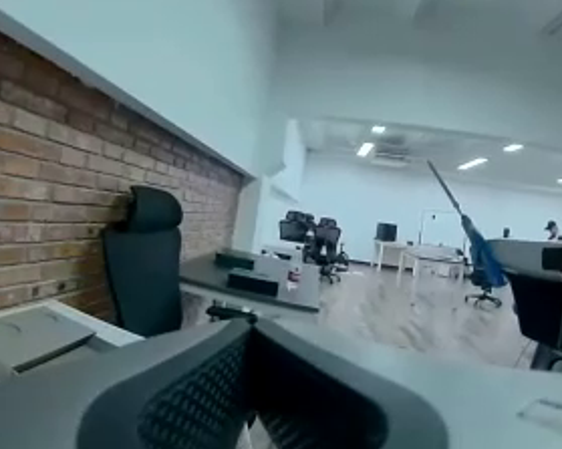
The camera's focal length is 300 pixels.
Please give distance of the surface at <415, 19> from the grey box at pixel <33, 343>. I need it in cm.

From the surface at <415, 19> to the grey box at pixel <33, 343> it is 374.1 cm.

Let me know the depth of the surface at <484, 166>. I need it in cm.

The surface at <484, 166> has a depth from the camera of 588.4 cm.

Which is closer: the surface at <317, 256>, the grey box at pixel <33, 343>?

Of the grey box at pixel <33, 343> and the surface at <317, 256>, the one nearer the lens is the grey box at pixel <33, 343>.

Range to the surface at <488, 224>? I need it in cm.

The surface at <488, 224> has a depth from the camera of 600.3 cm.

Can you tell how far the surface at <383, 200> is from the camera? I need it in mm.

The surface at <383, 200> sits 6167 mm from the camera.

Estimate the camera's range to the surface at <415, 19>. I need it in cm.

The surface at <415, 19> lies at roughly 264.1 cm from the camera.

